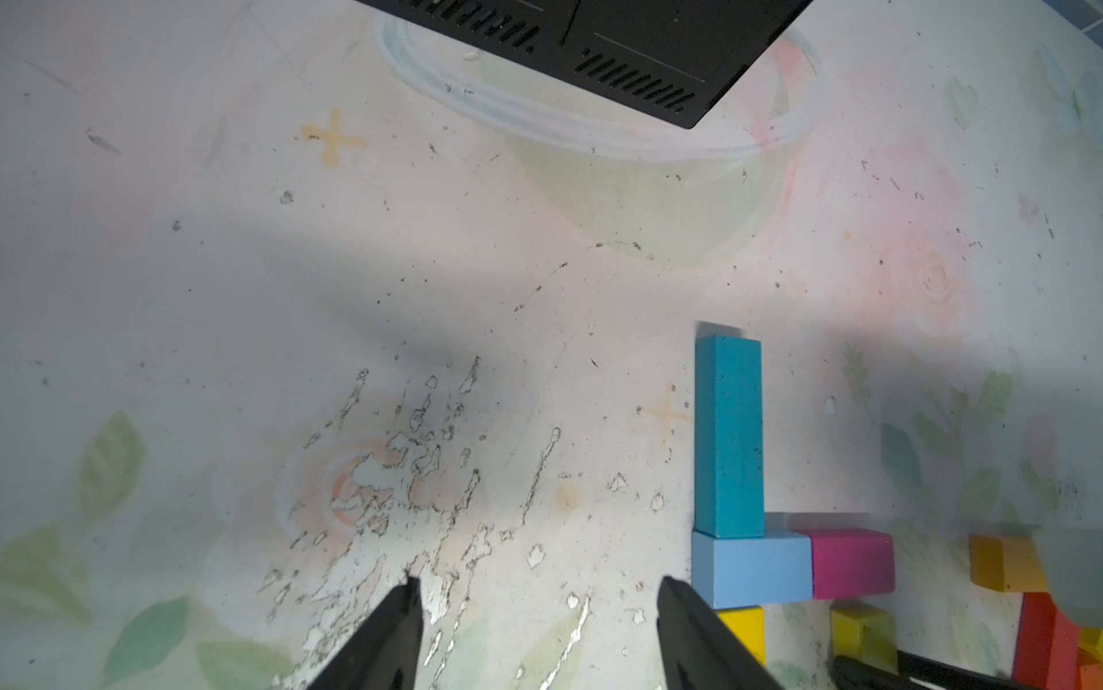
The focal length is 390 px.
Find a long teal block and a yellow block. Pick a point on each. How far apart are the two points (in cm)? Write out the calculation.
Long teal block: at (729, 492), depth ≈ 17.8 cm
Yellow block: at (863, 626), depth ≈ 19.3 cm
Difference across the image ≈ 10.1 cm
Depth difference = 19.3 − 17.8 = 1.5 cm
Straight-line distance = √(difference across the image² + depth difference²) = √(10.1² + 1.5²) = 10.2 cm
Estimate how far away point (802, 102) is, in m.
0.241
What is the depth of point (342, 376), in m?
0.149
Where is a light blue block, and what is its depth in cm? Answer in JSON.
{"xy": [744, 571], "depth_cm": 17.5}
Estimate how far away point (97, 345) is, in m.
0.128
